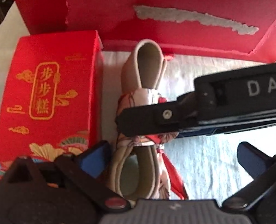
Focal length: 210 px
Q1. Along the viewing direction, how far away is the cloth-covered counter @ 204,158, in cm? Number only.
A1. 18.0

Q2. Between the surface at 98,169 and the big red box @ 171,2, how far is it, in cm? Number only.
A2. 13.0

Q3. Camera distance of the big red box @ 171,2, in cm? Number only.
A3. 14.0

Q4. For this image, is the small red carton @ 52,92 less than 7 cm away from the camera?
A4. no

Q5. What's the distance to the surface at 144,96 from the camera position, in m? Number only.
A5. 0.147

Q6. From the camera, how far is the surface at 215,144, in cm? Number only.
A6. 18.4

